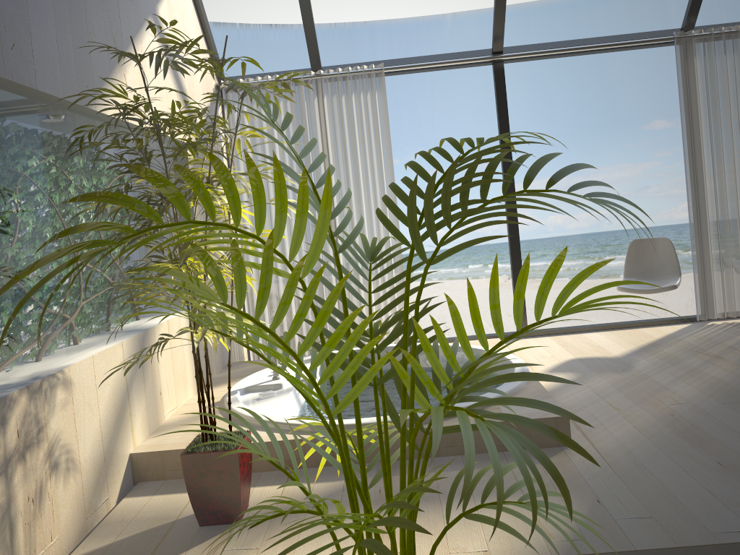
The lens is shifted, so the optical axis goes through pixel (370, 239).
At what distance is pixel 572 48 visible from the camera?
4556 mm

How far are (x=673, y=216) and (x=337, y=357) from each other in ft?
48.2

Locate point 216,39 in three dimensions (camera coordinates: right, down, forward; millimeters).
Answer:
(-3321, -4319, 13833)

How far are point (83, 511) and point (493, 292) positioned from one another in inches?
77.0

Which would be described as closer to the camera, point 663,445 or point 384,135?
point 663,445

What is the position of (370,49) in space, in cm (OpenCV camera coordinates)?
(1, -440, 1483)

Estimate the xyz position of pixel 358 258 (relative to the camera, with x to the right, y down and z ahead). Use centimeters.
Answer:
(-2, 4, 138)

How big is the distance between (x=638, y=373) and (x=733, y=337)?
3.55 feet

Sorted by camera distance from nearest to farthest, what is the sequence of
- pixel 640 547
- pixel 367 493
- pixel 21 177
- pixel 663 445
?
pixel 367 493 < pixel 640 547 < pixel 21 177 < pixel 663 445

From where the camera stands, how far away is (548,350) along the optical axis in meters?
4.30

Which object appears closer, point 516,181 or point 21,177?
point 21,177

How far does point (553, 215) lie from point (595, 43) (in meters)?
10.4

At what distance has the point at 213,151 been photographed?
2.02m

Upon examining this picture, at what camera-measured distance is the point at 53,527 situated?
81.2 inches

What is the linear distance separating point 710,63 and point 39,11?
429 centimetres

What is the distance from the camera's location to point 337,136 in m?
4.66

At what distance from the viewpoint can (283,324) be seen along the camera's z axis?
15.4 ft

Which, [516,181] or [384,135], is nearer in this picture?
[384,135]

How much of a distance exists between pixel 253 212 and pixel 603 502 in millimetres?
3226

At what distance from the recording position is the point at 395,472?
2504 millimetres

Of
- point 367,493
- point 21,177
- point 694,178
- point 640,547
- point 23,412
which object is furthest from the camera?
point 694,178

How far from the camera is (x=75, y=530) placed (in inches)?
86.2

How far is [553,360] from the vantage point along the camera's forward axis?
4.00 m
